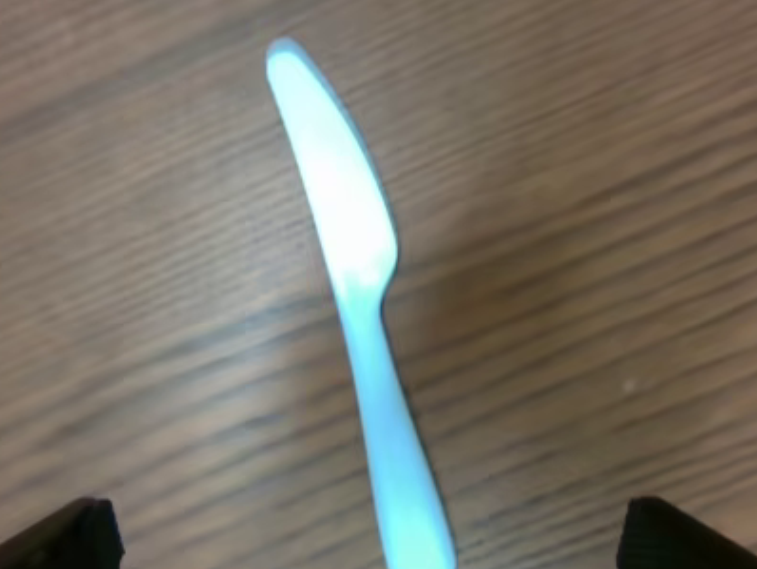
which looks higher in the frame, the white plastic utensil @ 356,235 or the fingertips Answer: In the frame, the white plastic utensil @ 356,235 appears higher than the fingertips.
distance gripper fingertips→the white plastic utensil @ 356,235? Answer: Estimated at 10.7 cm.
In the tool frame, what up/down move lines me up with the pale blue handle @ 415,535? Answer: It's 7.6 cm down.
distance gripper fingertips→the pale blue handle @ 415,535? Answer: Estimated at 10.7 cm.
